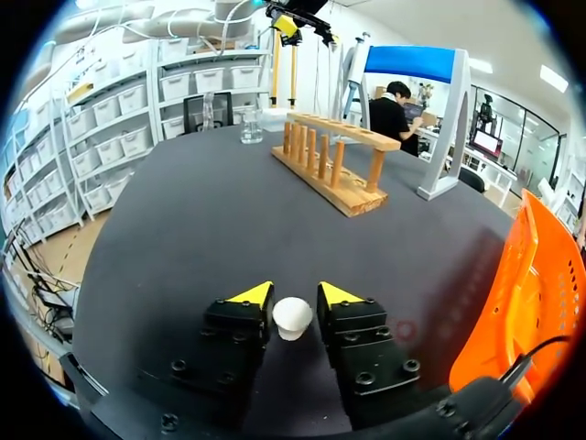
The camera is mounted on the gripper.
Farther one, the stopper at column 293, row 316 or point column 324, row 64?

Probably point column 324, row 64.

What's nearer the camera in this picture, point column 258, row 92 or point column 182, row 253?

Point column 182, row 253, it seems.

From where this photo was taken, how far away is point column 211, row 238?

Approximately 18 cm.

the camera and point column 264, row 214 less than 10 cm apart?

nope

camera to point column 373, row 249 distance pls

That's 17 cm.

Checking: how far is point column 323, row 271 from my camera right now?

It's 15 cm away.

